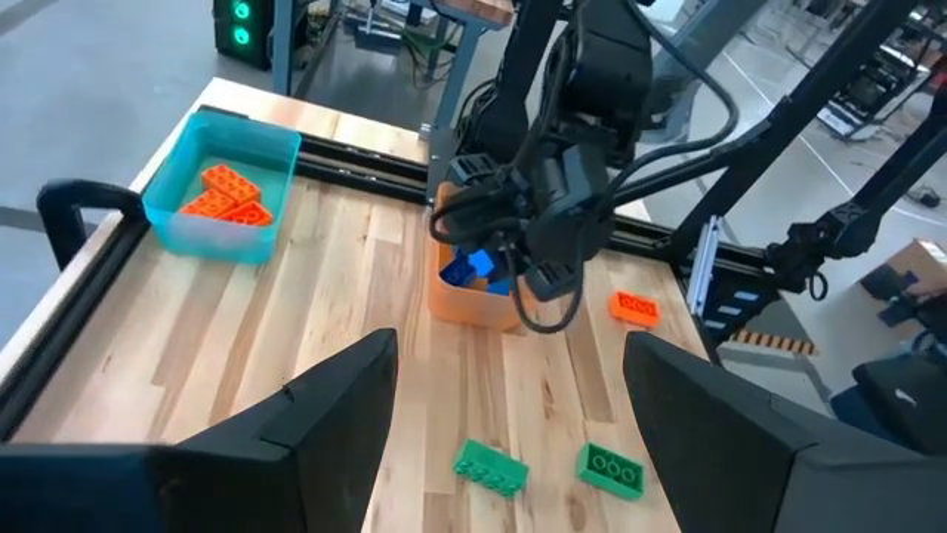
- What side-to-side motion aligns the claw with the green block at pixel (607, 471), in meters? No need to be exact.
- right: 0.12 meters
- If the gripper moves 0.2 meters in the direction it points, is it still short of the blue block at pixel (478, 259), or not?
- yes
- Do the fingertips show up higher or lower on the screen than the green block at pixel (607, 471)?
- higher
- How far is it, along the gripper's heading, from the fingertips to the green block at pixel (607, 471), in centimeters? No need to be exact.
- 29 centimeters
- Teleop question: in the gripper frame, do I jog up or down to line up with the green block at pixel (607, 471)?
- down
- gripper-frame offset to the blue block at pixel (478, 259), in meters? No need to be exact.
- left: 0.01 meters, down: 0.09 meters and forward: 0.33 meters
